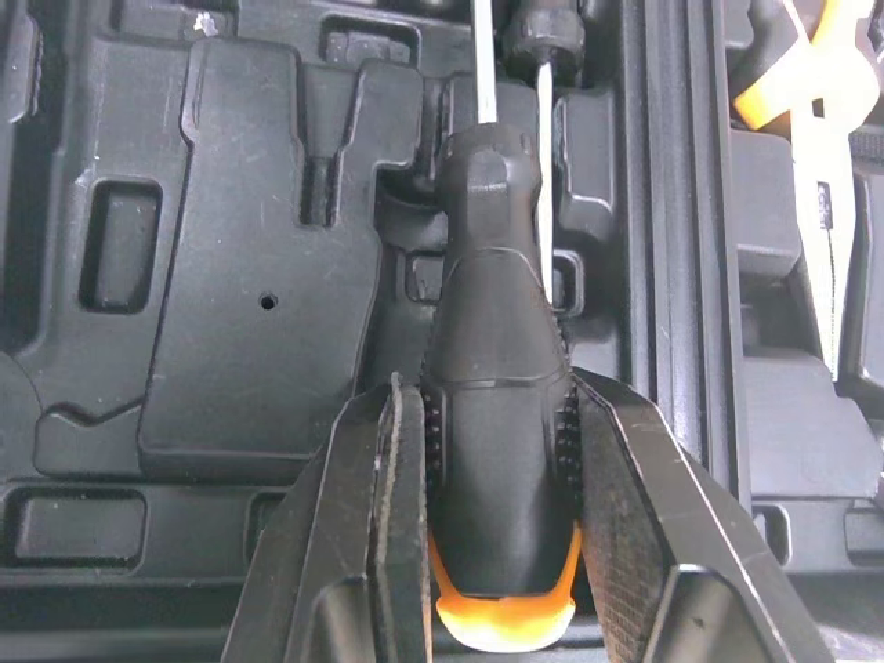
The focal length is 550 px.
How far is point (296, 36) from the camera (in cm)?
13.3
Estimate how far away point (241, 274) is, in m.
0.112
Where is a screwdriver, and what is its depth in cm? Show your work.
Location: (495, 380)
Endpoints: (433, 329), (556, 322)
Span in pixels = sqrt((556 - 433)^2 + (329 - 322)^2) = 123 px
Actual span ≈ 1.9 cm
Depth = focal length * actual span / span in pixels = 550 * 1.9 / 123 = 8.5 cm
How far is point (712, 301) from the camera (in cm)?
12.3
